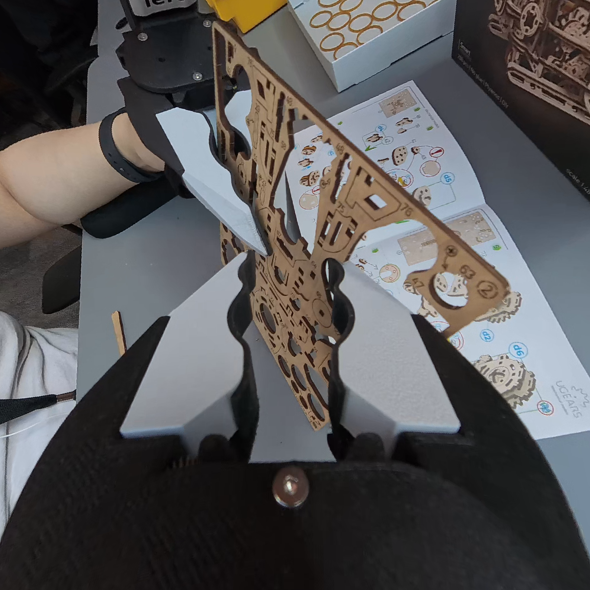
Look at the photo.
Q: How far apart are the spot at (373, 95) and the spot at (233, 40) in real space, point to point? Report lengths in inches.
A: 8.5
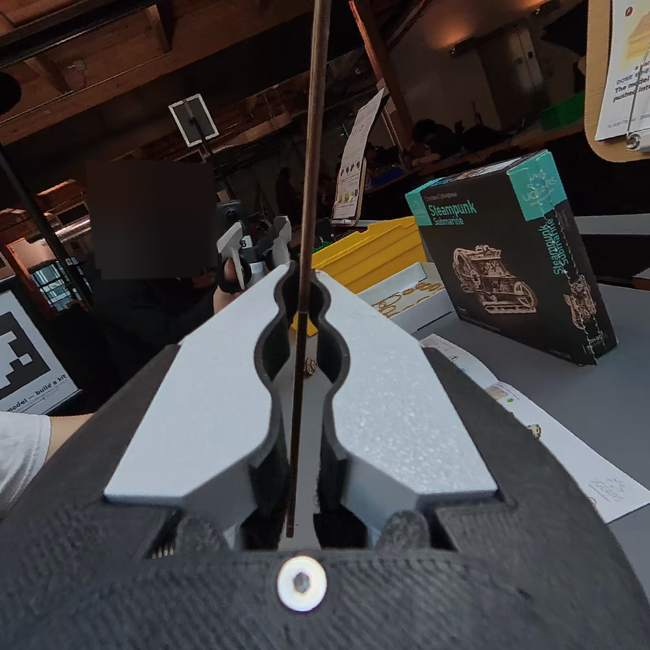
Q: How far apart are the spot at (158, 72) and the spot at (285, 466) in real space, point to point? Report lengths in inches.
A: 226.5
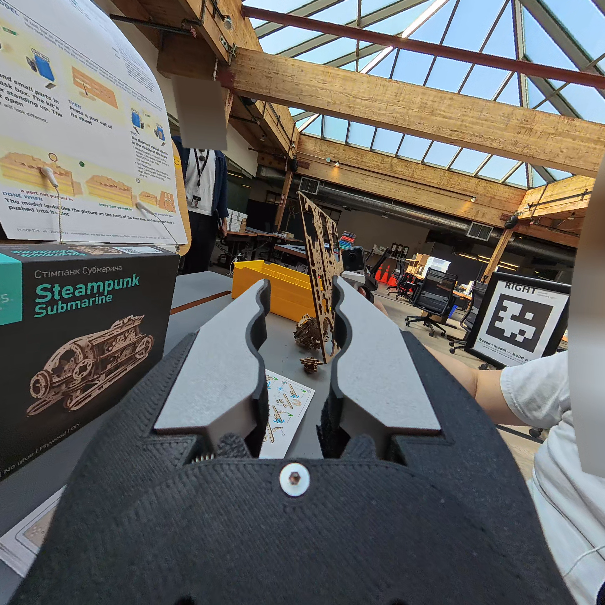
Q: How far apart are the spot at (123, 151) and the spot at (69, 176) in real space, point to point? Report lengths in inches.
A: 4.1
